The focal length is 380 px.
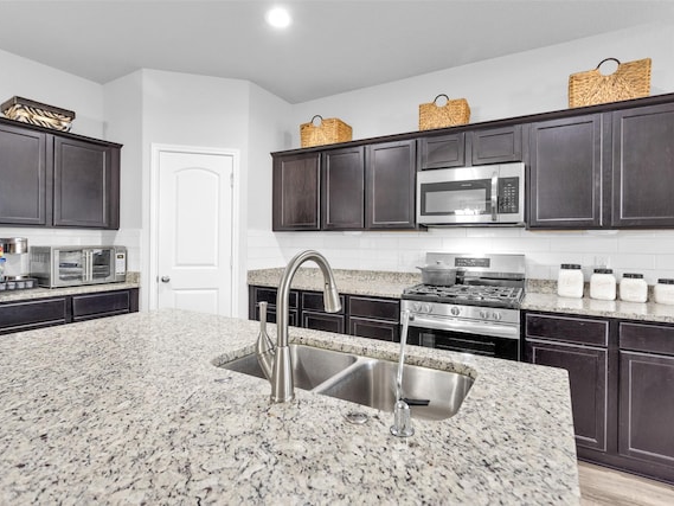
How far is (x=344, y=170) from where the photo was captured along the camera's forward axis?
3484 millimetres

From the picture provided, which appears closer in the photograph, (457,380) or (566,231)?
(457,380)

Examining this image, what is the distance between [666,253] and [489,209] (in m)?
1.20

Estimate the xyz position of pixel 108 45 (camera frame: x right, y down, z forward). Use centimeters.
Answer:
(-184, -168, 312)

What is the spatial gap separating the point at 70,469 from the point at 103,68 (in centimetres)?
386

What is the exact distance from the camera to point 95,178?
3.52 metres

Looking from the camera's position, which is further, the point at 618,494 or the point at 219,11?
the point at 219,11

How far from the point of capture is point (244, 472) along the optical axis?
65 centimetres

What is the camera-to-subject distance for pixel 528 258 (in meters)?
2.96

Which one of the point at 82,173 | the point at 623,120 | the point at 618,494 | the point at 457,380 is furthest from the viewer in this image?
the point at 82,173

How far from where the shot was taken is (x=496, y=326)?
2.40 metres

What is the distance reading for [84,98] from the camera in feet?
12.2

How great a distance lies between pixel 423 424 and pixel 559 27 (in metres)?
3.12

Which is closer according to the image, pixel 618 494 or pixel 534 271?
pixel 618 494

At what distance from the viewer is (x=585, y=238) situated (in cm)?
275

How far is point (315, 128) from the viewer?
3.66 m

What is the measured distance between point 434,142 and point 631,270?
5.64 ft

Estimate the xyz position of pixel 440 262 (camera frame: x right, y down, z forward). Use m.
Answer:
(0.91, 0.08, 3.26)

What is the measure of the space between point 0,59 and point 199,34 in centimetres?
173

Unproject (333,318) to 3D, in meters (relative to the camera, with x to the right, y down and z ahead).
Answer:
(-0.02, 0.54, 3.15)

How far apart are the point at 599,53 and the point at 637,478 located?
288cm

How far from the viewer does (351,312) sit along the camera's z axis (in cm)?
305

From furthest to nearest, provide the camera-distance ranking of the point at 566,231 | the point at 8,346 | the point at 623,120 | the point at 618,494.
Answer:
the point at 566,231, the point at 623,120, the point at 618,494, the point at 8,346
